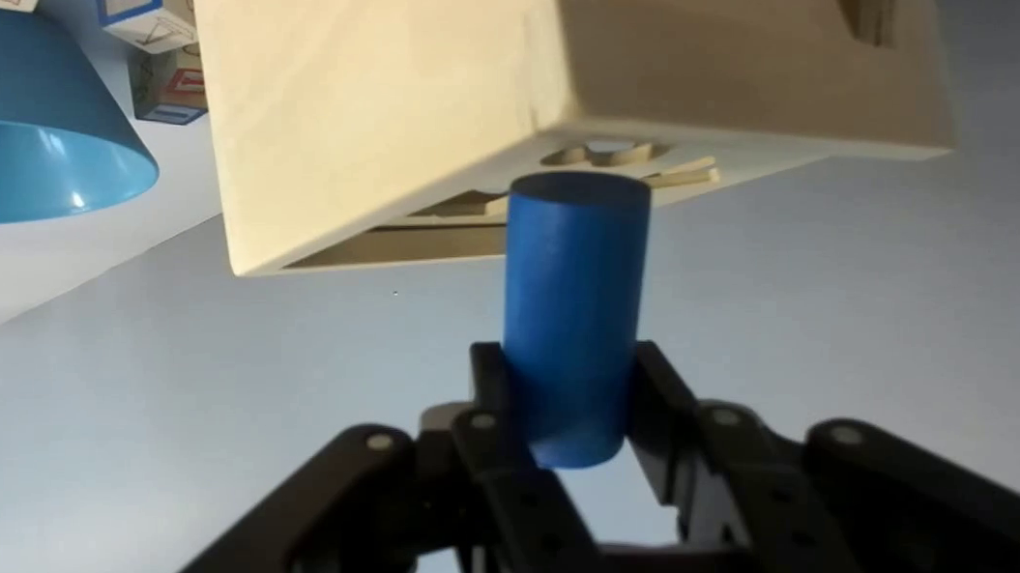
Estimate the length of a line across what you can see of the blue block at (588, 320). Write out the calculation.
Actual size ≈ 2.8 cm
Edge pixels: (503, 314), (637, 325)
Size in the image = √((637 - 503)² + (325 - 314)²) = 134 px
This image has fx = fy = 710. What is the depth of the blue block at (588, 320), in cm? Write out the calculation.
Distance from the camera = focal length · actual size / size in the image = 710 · 2.8 / 134 = 14.8 cm
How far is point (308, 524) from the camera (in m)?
0.10
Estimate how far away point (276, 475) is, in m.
0.71
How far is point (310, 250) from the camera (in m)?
0.18
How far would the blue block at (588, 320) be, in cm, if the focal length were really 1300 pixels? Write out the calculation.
Distance from the camera = focal length · actual size / size in the image = 1300 · 2.8 / 134 = 27.2 cm
